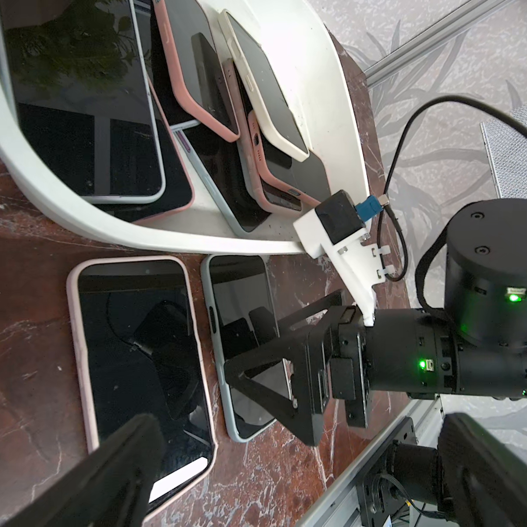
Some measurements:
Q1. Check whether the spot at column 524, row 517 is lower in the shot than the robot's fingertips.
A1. Yes.

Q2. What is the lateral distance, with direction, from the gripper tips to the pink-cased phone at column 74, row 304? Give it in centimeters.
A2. 13.0 centimeters left, more or less.

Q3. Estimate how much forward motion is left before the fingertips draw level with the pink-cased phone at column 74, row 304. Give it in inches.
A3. Approx. 3.1 inches.

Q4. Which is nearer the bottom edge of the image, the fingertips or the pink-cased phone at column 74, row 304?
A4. The fingertips are nearer the bottom of the image than the pink-cased phone at column 74, row 304.

